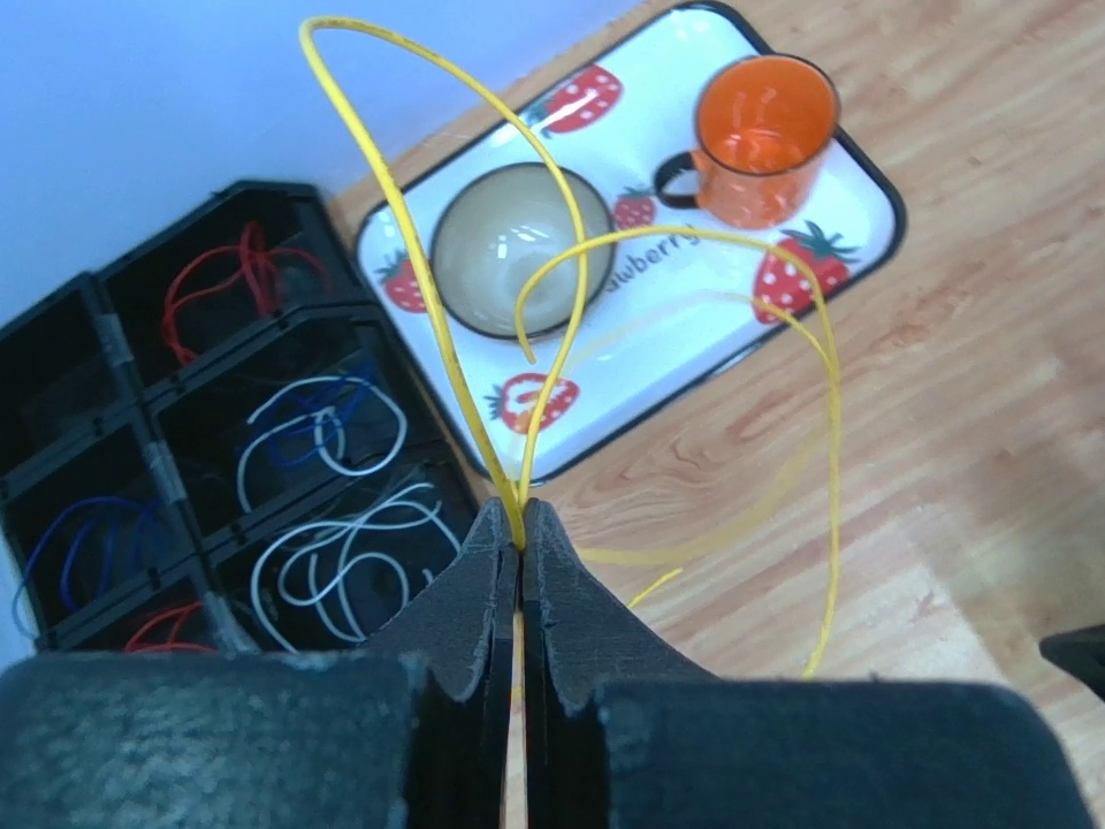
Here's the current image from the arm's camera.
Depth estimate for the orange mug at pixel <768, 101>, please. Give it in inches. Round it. 19 in
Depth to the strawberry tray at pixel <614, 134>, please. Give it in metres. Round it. 0.59 m
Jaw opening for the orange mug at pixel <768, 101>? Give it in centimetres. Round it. 9 cm
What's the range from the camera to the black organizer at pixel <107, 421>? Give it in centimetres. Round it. 53 cm
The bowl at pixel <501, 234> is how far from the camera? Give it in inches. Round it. 22 in
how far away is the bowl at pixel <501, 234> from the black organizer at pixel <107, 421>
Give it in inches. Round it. 12 in
